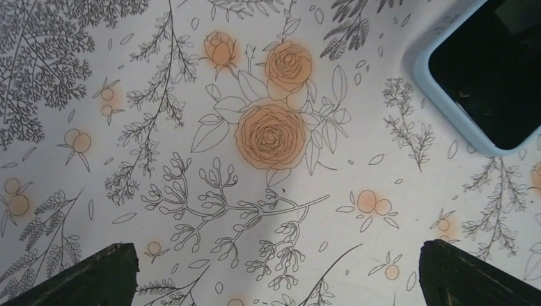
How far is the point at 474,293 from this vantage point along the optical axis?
2.71 inches

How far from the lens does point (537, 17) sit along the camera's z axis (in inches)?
6.51

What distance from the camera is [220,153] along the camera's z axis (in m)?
0.168

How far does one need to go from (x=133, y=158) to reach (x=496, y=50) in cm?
20.9

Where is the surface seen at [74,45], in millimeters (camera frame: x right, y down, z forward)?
(-110, -60, 166)

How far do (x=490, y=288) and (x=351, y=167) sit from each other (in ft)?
0.356

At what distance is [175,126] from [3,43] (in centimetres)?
10.6

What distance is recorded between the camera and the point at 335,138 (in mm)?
170

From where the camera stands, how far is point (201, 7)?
0.169 meters

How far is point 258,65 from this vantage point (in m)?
0.170

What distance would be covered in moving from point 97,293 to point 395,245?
0.149 m

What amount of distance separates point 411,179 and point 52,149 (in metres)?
0.201

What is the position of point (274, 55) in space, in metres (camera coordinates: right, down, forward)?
(0.002, -0.055, 0.170)

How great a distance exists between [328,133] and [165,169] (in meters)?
0.093

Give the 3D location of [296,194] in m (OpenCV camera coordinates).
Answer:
(0.015, 0.023, 0.169)

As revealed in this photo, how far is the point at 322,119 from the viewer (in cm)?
17.0

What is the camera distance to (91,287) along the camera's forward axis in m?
0.074

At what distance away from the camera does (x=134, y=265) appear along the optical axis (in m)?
0.097
